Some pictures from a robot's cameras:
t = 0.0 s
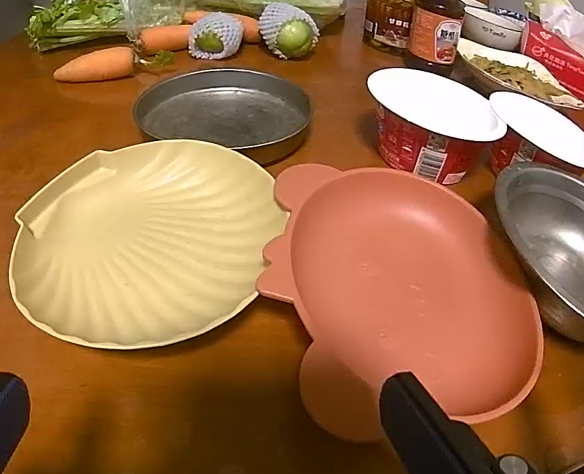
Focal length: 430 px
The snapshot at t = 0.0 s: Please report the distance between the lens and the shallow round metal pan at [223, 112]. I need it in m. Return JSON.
{"answer_m": 0.34}
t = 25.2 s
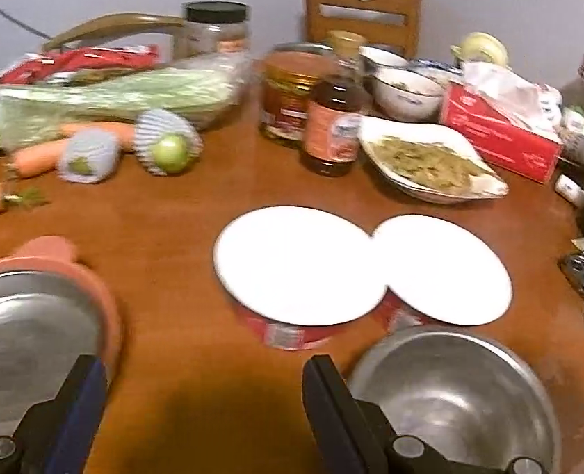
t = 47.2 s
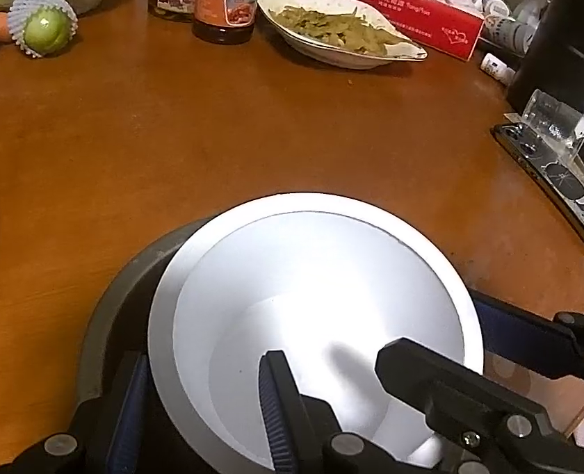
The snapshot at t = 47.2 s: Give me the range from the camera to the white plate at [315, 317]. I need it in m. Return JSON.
{"answer_m": 0.16}
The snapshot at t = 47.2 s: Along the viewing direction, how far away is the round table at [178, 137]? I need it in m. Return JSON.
{"answer_m": 0.28}
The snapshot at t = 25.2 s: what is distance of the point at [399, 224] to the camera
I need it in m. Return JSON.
{"answer_m": 0.32}
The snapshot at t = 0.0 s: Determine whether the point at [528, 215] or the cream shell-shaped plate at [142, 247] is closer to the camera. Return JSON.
{"answer": "cream shell-shaped plate at [142, 247]"}
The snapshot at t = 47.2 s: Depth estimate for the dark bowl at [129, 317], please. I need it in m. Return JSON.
{"answer_m": 0.14}
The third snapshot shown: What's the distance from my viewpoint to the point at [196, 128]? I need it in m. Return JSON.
{"answer_m": 0.29}
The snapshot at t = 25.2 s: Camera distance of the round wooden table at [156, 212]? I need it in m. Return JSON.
{"answer_m": 0.37}
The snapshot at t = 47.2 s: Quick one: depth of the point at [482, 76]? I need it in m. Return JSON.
{"answer_m": 0.51}
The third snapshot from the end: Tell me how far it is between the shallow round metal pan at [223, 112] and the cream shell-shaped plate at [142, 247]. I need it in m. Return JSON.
{"answer_m": 0.17}
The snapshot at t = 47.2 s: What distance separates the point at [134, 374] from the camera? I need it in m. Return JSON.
{"answer_m": 0.10}
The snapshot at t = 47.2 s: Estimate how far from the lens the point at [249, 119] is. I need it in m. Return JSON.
{"answer_m": 0.31}
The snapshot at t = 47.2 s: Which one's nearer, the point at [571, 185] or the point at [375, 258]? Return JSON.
{"answer": "point at [375, 258]"}
